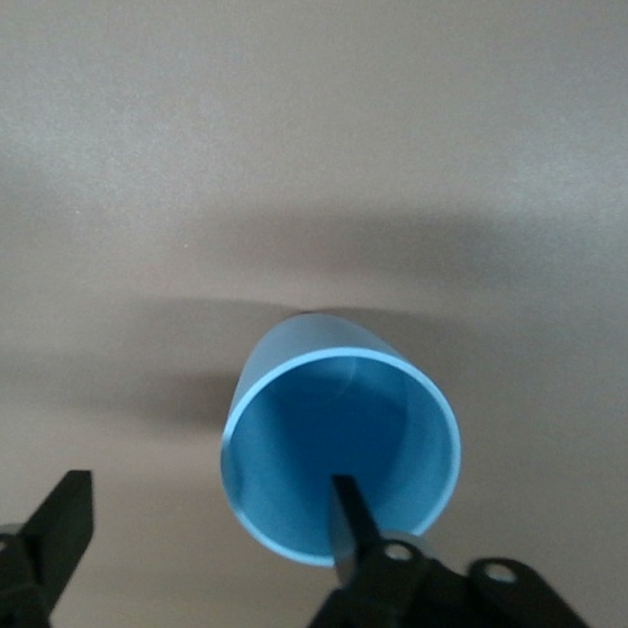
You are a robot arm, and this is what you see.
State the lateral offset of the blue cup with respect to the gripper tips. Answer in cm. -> For the blue cup: 5.7 cm right.
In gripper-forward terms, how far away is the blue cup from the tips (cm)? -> 10.5 cm along the approach axis.
